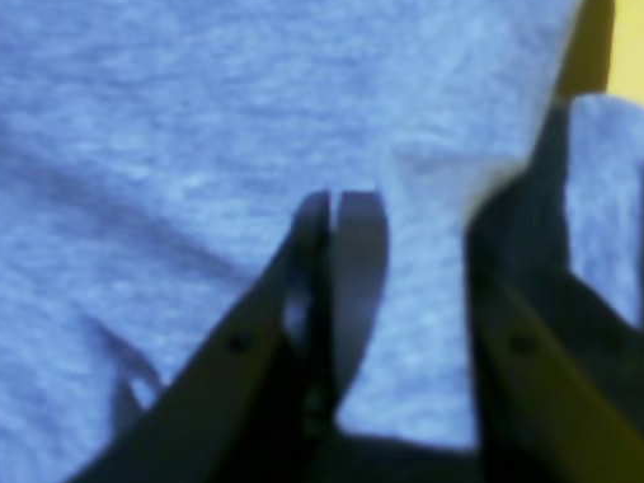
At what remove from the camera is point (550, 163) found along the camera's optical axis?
0.414 feet

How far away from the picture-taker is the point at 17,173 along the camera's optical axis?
17.4 centimetres

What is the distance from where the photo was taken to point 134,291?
16.6 centimetres

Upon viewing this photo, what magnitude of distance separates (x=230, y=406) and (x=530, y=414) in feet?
0.105

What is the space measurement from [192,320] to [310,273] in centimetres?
7.2

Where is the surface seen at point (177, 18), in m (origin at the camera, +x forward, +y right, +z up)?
(0.158, -0.031, 0.048)

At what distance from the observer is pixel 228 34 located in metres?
0.155

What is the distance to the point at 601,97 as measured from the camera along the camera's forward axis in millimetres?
128

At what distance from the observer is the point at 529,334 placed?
8.7cm

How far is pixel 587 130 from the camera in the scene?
4.94 inches

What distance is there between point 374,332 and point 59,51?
0.114 m

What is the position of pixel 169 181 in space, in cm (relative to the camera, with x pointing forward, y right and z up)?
(16.4, -3.4, 1.4)

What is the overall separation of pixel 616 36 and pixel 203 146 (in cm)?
9.0

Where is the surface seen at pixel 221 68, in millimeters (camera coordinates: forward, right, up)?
(157, -21, 38)

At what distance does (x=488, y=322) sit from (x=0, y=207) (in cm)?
13.1

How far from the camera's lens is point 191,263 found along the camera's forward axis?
16.3 centimetres

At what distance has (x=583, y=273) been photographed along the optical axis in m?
0.124
